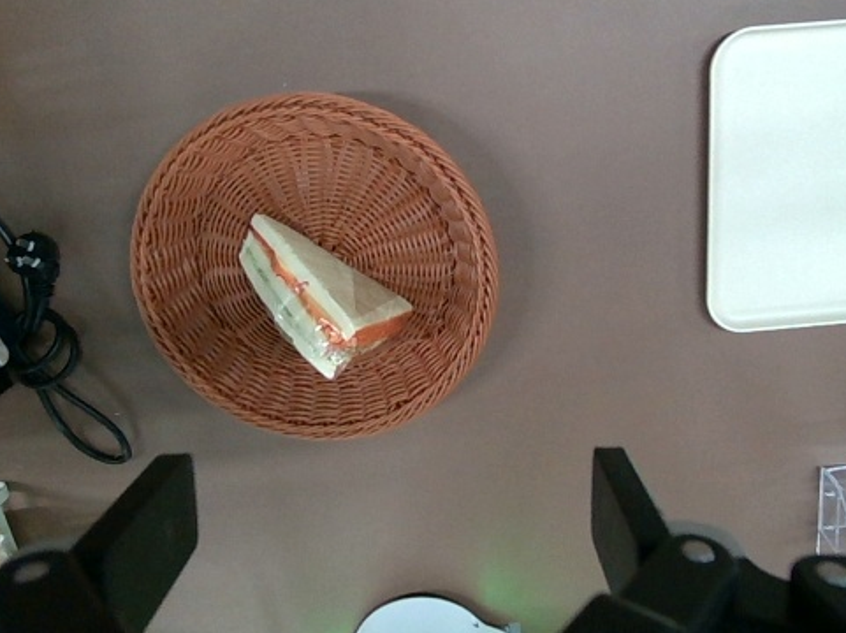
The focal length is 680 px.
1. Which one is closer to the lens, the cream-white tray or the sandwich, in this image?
The sandwich is closer to the camera.
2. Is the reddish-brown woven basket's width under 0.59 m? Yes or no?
Yes
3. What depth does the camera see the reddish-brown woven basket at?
It's 0.546 m away.
